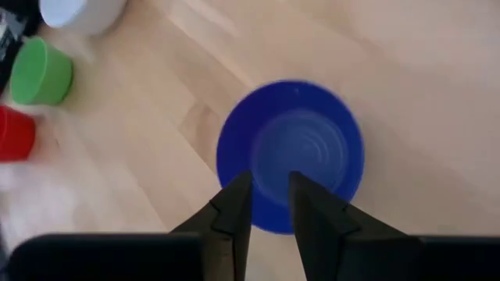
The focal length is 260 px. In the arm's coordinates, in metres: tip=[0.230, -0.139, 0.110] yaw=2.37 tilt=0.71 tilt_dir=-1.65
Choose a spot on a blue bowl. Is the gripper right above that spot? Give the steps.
Blue bowl: pixel (291, 132)
Spot straight below the gripper: (331, 183)
Offset right in the picture ≈ -0.032 m
Offset up in the picture ≈ 0.046 m
Picture right, in the arm's axes = (cos(yaw), sin(yaw)) = (cos(2.37), sin(2.37)) = (-0.717, 0.697)
Picture up, in the arm's axes = (-sin(yaw), cos(yaw)) = (-0.697, -0.717)
Move = offset right · picture right + offset up · picture up = -0.032 · (-0.717, 0.697) + 0.046 · (-0.697, -0.717) = (-0.009, -0.055) m
Goal = tip + move = (0.230, -0.139) + (-0.009, -0.055) = (0.221, -0.194) m
Length of the move = √((-0.009)² + (-0.055)²) = 0.056 m
Lined up (within 0.02 m)? 0.056 ≥ 0.02, so no
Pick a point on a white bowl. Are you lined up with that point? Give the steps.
White bowl: pixel (86, 16)
Spot straight below the gripper: (331, 183)
Offset right in the picture ≈ -0.320 m
Offset up in the picture ≈ 0.237 m
Picture right, in the arm's axes = (cos(yaw), sin(yaw)) = (cos(2.37), sin(2.37)) = (-0.717, 0.697)
Picture up, in the arm's axes = (-sin(yaw), cos(yaw)) = (-0.697, -0.717)
Move = offset right · picture right + offset up · picture up = -0.320 · (-0.717, 0.697) + 0.237 · (-0.697, -0.717) = (0.064, -0.393) m
Goal = tip + move = (0.230, -0.139) + (0.064, -0.393) = (0.294, -0.532) m
Length of the move = √(0.064² + (-0.393)²) = 0.398 m
Lined up (within 0.02 m)? 0.398 ≥ 0.02, so no
